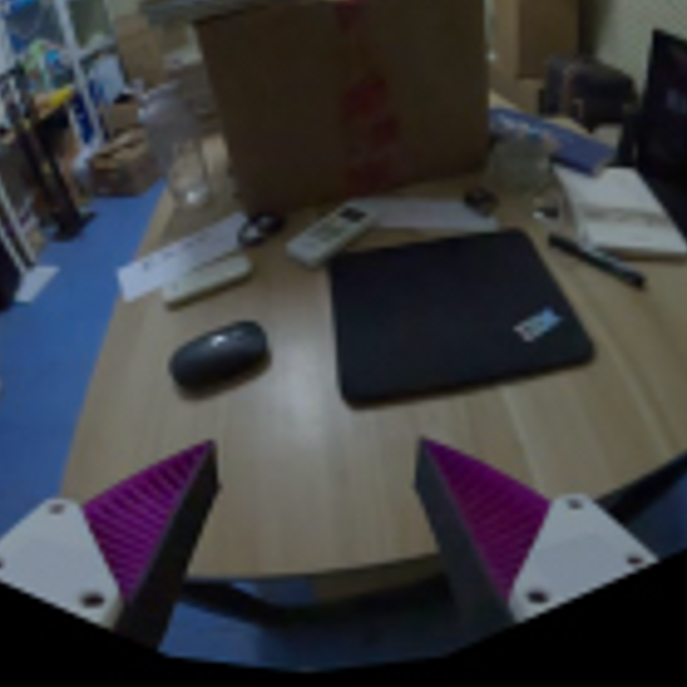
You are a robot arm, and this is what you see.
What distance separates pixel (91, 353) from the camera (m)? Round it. 1.50 meters
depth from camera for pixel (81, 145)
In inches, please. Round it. 97 inches
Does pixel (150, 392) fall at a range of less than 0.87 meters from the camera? yes
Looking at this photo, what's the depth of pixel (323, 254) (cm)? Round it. 51 centimeters
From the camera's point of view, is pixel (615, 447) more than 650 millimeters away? no
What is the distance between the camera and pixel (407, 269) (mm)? 489 millimeters
